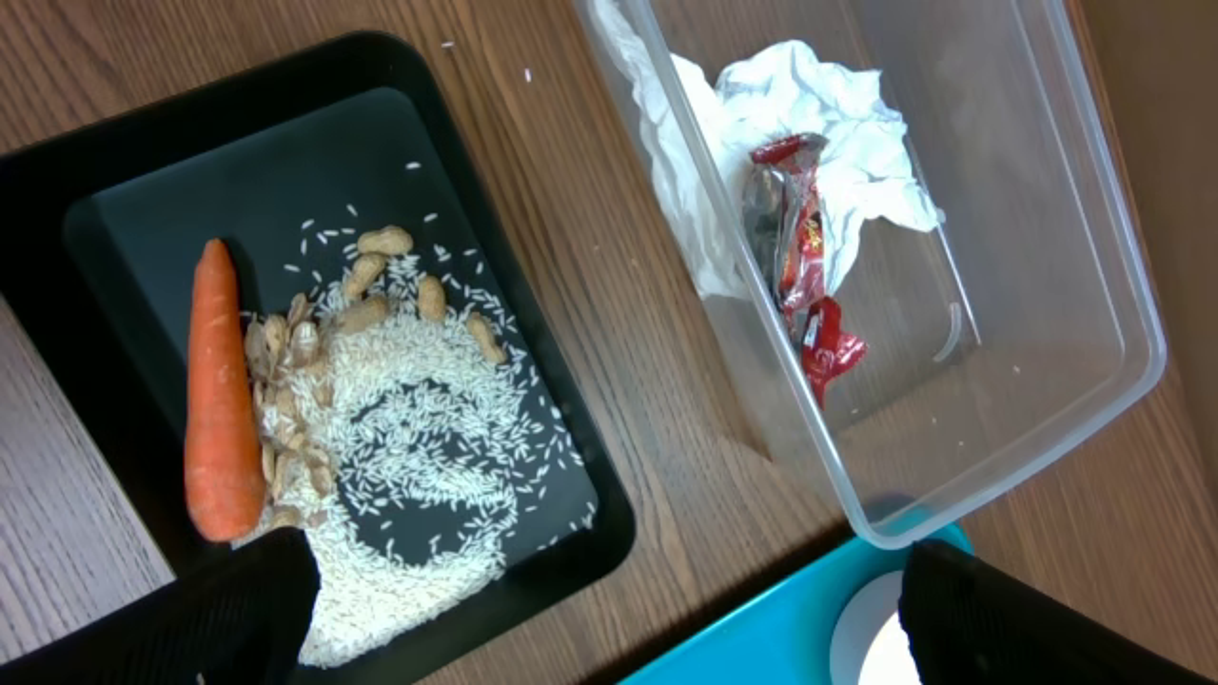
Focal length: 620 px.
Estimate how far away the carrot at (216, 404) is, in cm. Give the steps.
Physical size ≈ 12.7 cm
Opposite edges: (200, 259), (231, 538)
Apparent size = √((231 − 200)² + (538 − 259)²) = 281 px
Depth = focal length × physical size / apparent size = 620 × 12.7 / 281 = 28.0 cm
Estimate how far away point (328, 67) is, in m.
0.273
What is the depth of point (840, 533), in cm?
37.8
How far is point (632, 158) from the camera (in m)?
0.336
